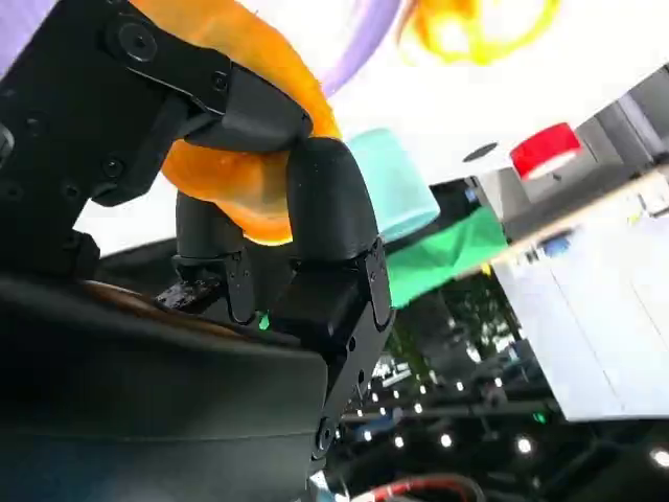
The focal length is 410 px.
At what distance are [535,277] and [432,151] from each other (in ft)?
6.646

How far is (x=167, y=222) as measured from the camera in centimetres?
41.4

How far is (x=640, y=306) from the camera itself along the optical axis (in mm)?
1811

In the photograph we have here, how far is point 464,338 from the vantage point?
2313mm

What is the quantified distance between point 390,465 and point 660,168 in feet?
13.391

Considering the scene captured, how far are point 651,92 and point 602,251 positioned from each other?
2.269 feet

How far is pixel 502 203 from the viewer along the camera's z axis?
6.634 ft

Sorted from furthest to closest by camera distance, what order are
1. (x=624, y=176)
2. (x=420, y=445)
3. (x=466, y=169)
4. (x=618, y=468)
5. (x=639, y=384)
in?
(x=420, y=445), (x=618, y=468), (x=639, y=384), (x=624, y=176), (x=466, y=169)

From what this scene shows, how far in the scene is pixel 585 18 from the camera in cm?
35.1

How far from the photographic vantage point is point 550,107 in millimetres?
523

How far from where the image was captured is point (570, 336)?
222.2 cm

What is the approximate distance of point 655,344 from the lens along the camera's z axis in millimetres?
1823

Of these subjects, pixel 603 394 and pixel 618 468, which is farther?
pixel 618 468

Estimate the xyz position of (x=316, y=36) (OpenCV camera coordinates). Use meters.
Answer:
(-0.011, -0.126, 0.234)

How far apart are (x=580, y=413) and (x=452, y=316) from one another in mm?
959

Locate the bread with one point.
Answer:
(246, 192)

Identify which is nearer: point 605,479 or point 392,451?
point 605,479

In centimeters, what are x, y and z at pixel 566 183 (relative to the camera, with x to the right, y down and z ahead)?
(98.2, -30.4, 172.7)
